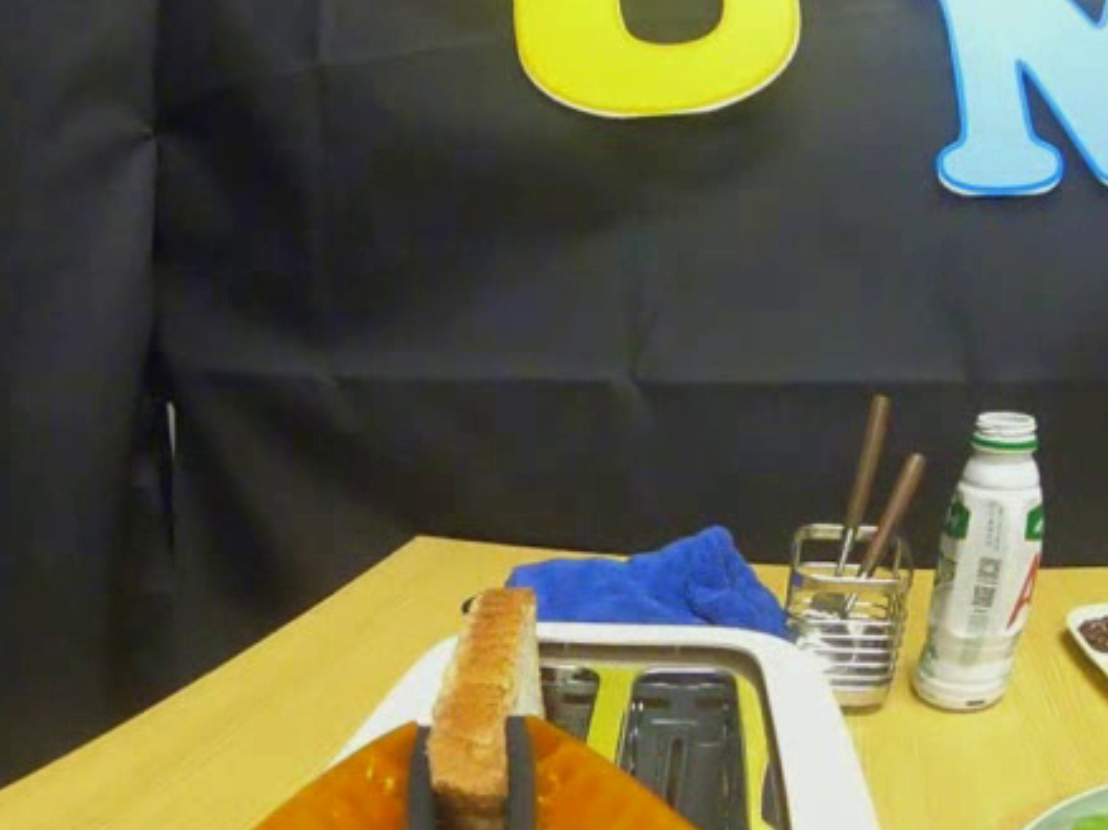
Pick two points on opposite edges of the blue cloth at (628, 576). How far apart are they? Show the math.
Physical size ≈ 16.5 cm
Edge pixels: (515, 571), (760, 582)
Apparent size = √((760 − 515)² + (582 − 571)²) = 245 px
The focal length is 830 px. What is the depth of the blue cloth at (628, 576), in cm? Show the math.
Depth = focal length × physical size / apparent size = 830 × 16.5 / 245 = 55.9 cm
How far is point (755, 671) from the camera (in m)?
0.22
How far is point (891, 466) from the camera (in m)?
0.67
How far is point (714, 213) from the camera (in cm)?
70.3
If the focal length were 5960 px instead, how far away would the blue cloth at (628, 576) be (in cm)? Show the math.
Depth = focal length × physical size / apparent size = 5960 × 16.5 / 245 = 401.4 cm
